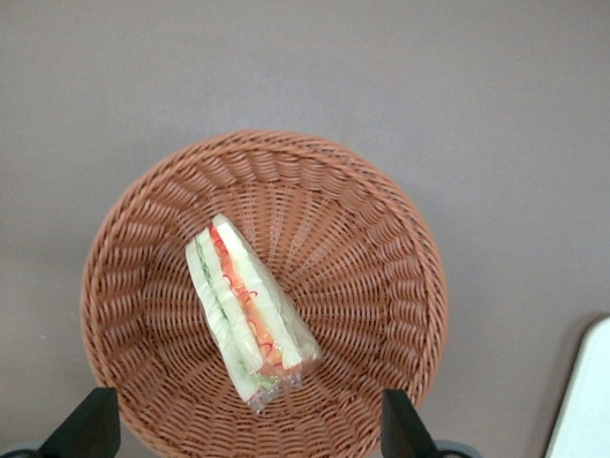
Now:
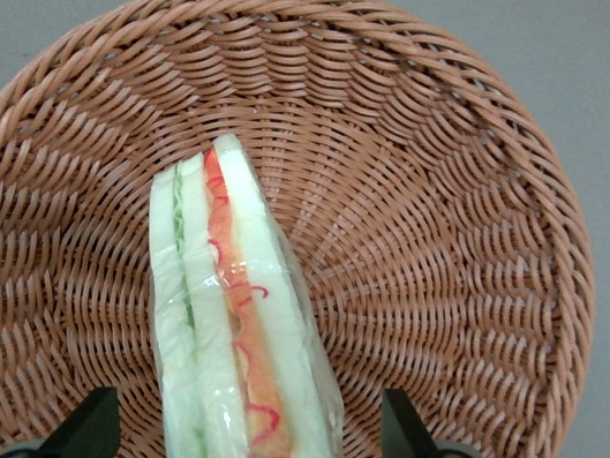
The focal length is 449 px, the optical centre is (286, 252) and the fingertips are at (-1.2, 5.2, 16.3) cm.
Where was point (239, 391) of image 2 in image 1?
[254, 340]
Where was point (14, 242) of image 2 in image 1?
[126, 276]
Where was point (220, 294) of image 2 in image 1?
[235, 299]
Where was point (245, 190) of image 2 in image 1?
[235, 244]
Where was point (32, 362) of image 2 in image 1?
[141, 341]
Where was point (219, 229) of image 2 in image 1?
[227, 268]
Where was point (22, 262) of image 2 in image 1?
[130, 286]
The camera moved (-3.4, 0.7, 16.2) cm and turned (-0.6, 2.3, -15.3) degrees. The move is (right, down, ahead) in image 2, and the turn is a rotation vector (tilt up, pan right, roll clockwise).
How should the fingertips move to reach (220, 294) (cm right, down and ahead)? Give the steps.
In image 1: (235, 299)
Lens distortion: small, but there's too little parallax to triangulate reliably
Depth ≈ 15.0 cm
Right of the camera = (x - centre x) * depth / focal length = (220 - 286) * 15.0 / 449 = -2.2 cm
Down from the camera = (y - centre y) * depth / focal length = (294 - 252) * 15.0 / 449 = 1.4 cm
From the fingertips = (right, down, depth) - fingertips = (-2.2, 1.4, 15.0) - (-1.2, 5.2, 16.3) = (-1.0, -3.8, -1.3) cm
Between the fingers? no
